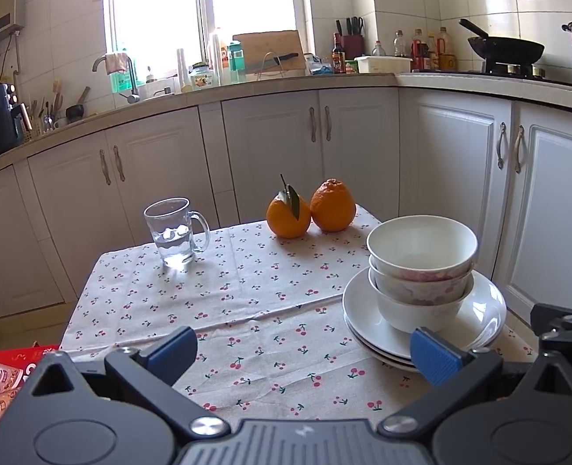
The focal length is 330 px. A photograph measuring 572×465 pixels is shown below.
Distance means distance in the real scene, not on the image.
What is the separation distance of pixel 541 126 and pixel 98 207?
156.3 cm

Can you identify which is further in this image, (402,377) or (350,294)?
(350,294)

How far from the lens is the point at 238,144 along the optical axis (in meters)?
1.25

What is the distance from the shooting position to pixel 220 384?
1.014ft

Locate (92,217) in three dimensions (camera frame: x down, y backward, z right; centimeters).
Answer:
(-7.1, -118.7, -80.2)

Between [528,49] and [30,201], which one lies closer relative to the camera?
[528,49]

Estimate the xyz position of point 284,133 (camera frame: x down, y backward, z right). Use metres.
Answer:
(-0.397, -1.274, -0.008)

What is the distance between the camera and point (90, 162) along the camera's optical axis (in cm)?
110.4

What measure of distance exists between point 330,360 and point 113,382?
28.1 centimetres

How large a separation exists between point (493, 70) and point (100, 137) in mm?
1486

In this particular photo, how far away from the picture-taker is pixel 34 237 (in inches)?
44.46

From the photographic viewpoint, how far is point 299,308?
0.41 metres

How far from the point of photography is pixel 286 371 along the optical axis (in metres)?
0.32

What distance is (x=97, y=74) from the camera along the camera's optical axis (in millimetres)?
1356

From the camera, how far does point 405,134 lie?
1.35 metres

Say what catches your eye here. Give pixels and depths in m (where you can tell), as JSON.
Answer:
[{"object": "glass mug", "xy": [172, 232]}, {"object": "cherry-print cloth", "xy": [238, 309], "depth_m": 0.422}]

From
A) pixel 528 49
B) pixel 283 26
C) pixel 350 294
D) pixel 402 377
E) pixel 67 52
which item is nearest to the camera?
pixel 402 377

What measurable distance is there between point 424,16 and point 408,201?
42.22 inches
